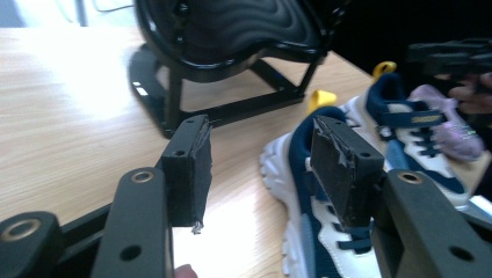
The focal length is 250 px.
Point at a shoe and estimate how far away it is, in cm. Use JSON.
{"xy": [391, 121], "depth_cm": 34.0}
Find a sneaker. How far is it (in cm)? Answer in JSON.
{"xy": [460, 141], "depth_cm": 43.6}
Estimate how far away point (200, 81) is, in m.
0.260
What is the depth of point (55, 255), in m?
0.056
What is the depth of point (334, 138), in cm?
9.3
